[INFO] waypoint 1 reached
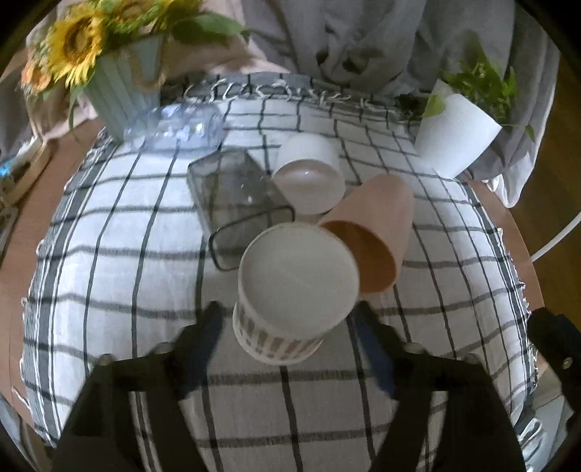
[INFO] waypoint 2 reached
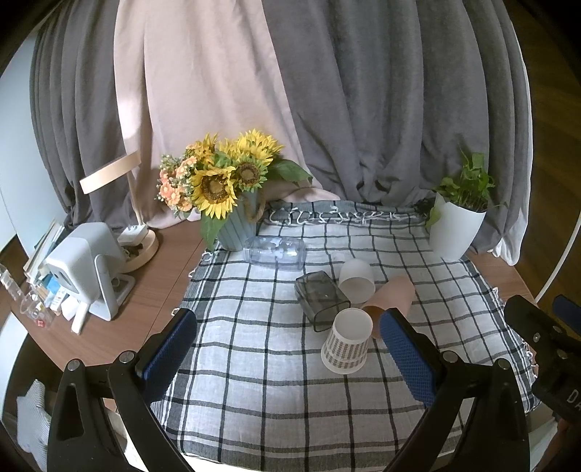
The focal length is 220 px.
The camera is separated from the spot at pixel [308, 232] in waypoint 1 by 0.10 metres.
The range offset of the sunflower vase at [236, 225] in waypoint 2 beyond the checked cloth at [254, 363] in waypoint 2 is 0.17 metres.
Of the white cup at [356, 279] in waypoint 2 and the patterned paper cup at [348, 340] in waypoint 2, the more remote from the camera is the white cup.
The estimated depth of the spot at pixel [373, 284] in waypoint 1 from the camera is 0.17 metres.
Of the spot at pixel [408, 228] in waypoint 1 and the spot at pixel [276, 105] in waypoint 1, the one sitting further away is the spot at pixel [276, 105] in waypoint 1.
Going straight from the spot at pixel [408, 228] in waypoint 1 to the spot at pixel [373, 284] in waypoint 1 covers 0.06 metres.
